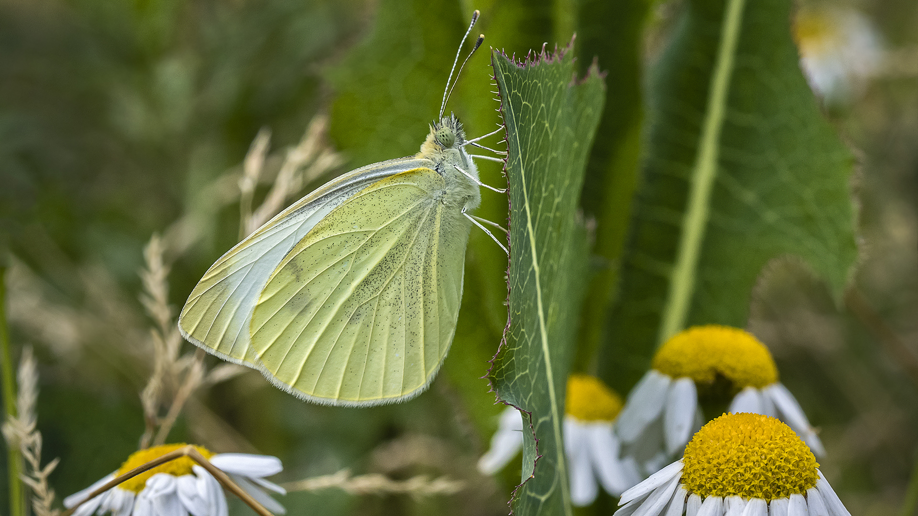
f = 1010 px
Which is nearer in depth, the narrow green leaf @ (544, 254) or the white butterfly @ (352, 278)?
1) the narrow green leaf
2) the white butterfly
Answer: 1
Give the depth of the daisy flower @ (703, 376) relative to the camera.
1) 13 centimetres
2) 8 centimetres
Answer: 2
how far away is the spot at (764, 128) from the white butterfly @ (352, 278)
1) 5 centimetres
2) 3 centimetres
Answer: 1
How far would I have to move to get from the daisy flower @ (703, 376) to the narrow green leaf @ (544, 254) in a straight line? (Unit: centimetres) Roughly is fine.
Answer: 2 centimetres
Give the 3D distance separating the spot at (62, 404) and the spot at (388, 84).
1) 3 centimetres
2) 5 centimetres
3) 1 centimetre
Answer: 2
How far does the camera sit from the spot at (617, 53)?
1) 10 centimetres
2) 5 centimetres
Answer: 1
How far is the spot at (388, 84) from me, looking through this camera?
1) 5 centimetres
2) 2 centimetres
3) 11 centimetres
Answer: 3
